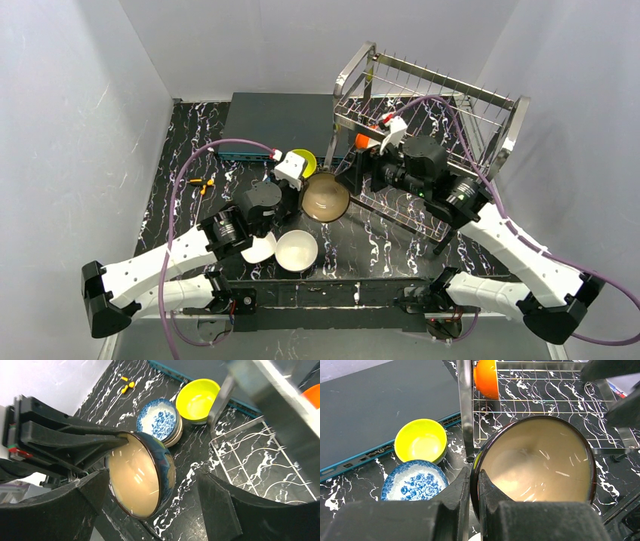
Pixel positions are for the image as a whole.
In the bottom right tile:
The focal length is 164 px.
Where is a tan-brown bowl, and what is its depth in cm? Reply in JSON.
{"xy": [539, 458], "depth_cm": 17.4}
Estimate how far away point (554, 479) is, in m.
0.174
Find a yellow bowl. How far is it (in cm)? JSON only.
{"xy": [420, 440], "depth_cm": 39.4}
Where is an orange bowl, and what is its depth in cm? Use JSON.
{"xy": [486, 378], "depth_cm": 38.0}
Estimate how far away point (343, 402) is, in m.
0.442
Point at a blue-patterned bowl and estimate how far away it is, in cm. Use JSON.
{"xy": [414, 480], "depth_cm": 33.0}
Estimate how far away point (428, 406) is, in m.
0.438
